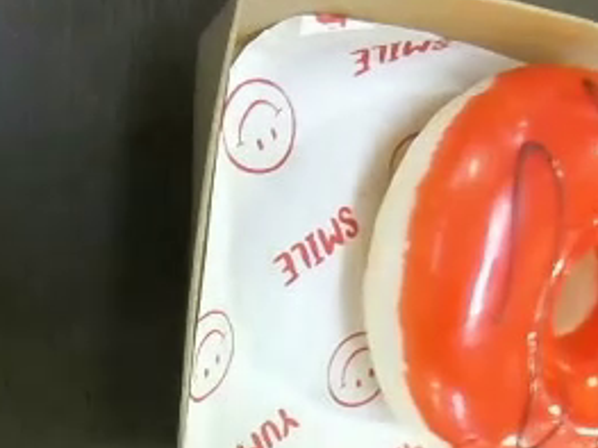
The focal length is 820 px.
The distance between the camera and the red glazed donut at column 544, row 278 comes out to 16.0cm.
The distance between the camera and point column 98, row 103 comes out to 17.3cm.
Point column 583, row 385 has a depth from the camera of 17.6cm.
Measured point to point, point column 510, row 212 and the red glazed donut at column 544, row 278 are 1.7cm apart.
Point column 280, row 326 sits 17.2cm from the camera.
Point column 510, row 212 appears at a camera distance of 15.4cm.
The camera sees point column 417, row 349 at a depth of 15.7cm.
